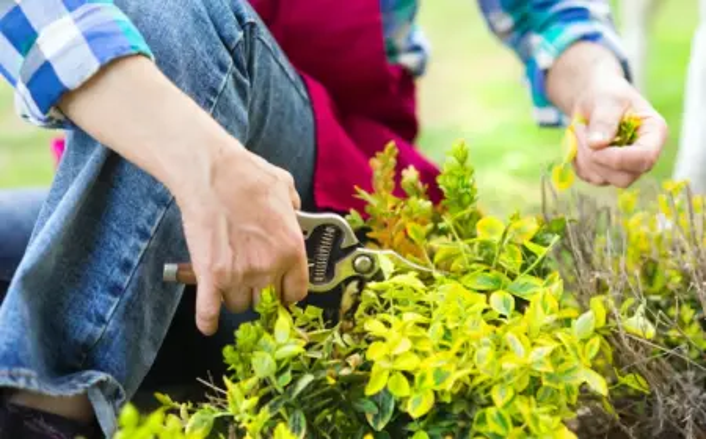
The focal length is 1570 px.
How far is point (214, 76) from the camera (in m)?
1.222
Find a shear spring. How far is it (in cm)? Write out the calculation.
Location: (323, 254)
Edges: (317, 281), (331, 226)
Apparent size = √((331 − 317)² + (281 − 226)²) = 57 px
Actual size ≈ 4.3 cm
Distance = focal length × actual size ÷ apparent size = 1570 × 4.3 ÷ 57 = 118.4 cm
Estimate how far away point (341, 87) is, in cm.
152.8
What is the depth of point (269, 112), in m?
1.336
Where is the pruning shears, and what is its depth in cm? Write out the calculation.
Location: (323, 256)
Edges: (167, 265), (427, 268)
Apparent size = √((427 − 167)² + (268 − 265)²) = 260 px
Actual size ≈ 19.6 cm
Distance = focal length × actual size ÷ apparent size = 1570 × 19.6 ÷ 260 = 118.4 cm
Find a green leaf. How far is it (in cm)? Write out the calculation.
Location: (484, 281)
Edges: (462, 281), (501, 281)
Apparent size = 501 − 462 = 39 px
Actual size ≈ 2.8 cm
Distance = focal length × actual size ÷ apparent size = 1570 × 2.8 ÷ 39 = 112.7 cm
